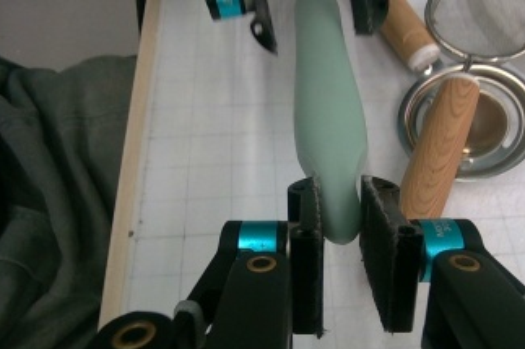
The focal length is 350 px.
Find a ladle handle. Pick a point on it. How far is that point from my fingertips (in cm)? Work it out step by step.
Where the fingertips would meet: pixel (332, 220), depth ≈ 11.2 cm
Ladle handle: pixel (436, 156), depth ≈ 17.1 cm
Forward = object depth - fingertip depth = 17.1 - 11.2 = 5.9 cm
Right of the fingertips ≈ 5.6 cm
Down from the fingertips ≈ -2.7 cm
Straight-line distance = √(forward² + right² + down²) = √(5.9² + 5.6² + (-2.7)²) = 8.6 cm
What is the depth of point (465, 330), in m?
0.06
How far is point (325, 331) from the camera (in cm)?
16.0
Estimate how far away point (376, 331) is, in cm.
16.0
